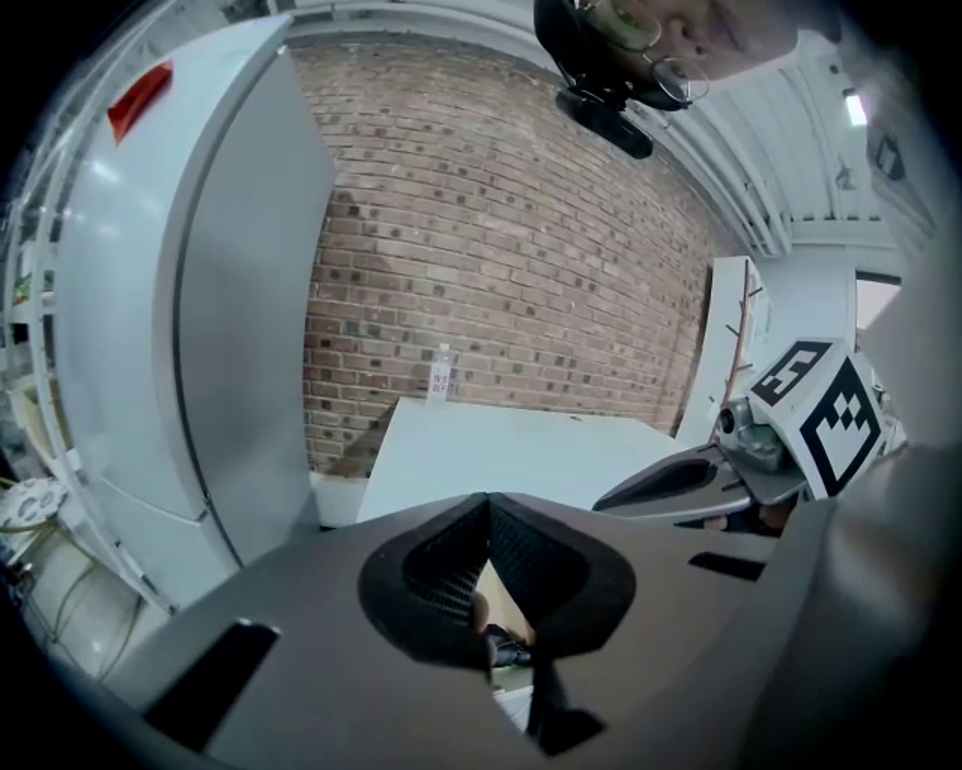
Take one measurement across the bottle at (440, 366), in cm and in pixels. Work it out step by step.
True size ≈ 19.5 cm
Opposite edges: (436, 403), (444, 343)
Apparent size = √((444 − 436)² + (403 − 343)²) = 61 px
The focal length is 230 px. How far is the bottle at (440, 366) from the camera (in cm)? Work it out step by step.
Depth = focal length × true size ÷ apparent size = 230 × 19.5 ÷ 61 = 73.5 cm
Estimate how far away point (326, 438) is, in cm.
76.2
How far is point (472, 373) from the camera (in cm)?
85.2
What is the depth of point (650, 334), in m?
1.056
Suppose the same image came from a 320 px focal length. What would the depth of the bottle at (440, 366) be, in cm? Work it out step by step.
Depth = focal length × true size ÷ apparent size = 320 × 19.5 ÷ 61 = 102.3 cm
